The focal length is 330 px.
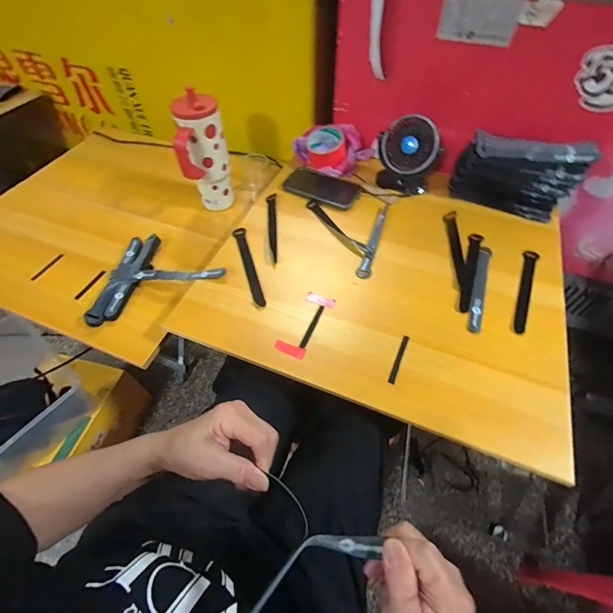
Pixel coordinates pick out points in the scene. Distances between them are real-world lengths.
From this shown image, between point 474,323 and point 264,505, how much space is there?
0.42m

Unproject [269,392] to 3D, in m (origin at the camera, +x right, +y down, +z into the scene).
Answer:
(-0.057, 0.132, 0.509)

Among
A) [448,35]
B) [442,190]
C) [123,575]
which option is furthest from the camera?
[442,190]

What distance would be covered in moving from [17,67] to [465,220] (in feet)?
4.88

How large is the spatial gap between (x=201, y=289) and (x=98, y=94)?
95.4 centimetres

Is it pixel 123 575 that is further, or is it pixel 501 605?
pixel 501 605

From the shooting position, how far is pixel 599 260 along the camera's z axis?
2.591 ft

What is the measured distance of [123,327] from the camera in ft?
1.96

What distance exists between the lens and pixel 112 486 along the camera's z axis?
0.33 meters

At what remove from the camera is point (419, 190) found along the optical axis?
717 millimetres

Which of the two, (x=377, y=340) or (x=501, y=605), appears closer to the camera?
(x=377, y=340)

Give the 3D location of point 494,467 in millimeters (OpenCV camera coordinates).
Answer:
(527, 452, 929)

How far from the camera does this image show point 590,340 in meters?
0.98

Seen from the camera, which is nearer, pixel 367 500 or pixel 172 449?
pixel 172 449

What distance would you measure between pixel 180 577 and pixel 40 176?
1.02 metres

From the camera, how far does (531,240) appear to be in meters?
0.63

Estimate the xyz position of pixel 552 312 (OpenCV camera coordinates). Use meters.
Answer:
(0.397, 0.009, 0.534)

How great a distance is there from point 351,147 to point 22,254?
2.810ft

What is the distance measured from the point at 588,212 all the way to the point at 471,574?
0.88 metres

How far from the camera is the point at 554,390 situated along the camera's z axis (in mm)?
453

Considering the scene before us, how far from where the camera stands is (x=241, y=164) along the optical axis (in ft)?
2.68

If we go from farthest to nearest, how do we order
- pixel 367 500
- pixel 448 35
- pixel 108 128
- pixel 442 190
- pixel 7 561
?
pixel 108 128 > pixel 442 190 > pixel 448 35 > pixel 367 500 > pixel 7 561

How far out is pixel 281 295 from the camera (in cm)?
55.9
